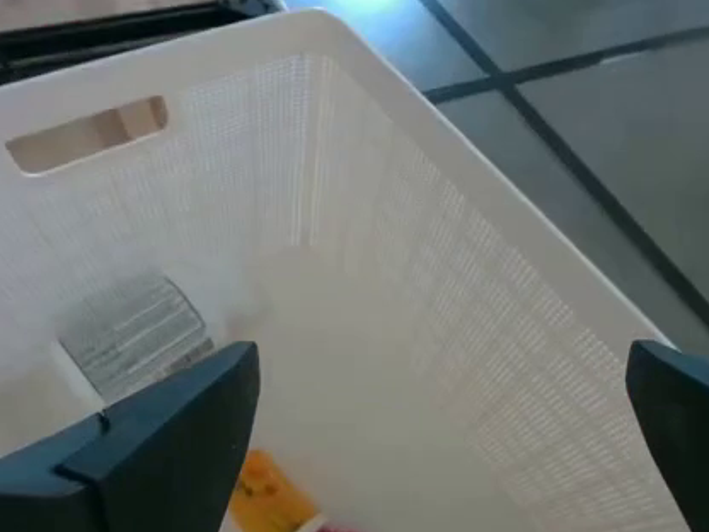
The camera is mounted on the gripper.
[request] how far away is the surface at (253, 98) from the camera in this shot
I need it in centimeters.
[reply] Roughly 34.5cm.
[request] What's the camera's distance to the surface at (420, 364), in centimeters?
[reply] I'd say 40.9cm.
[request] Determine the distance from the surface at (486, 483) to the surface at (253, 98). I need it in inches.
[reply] Straight line: 11.9in.
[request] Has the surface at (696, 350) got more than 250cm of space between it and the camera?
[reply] No
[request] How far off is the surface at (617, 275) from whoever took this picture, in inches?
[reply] The depth is 66.8in.
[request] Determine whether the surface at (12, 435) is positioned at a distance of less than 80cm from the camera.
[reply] Yes
